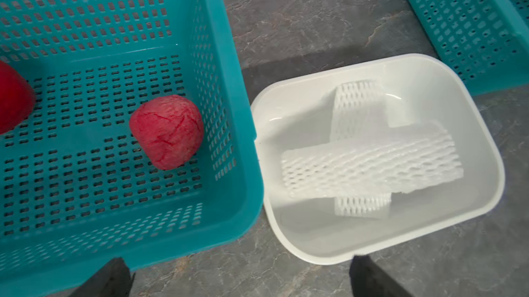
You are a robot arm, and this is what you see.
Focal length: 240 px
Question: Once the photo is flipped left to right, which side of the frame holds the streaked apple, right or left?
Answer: right

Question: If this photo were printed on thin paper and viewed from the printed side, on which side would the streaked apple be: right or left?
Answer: left

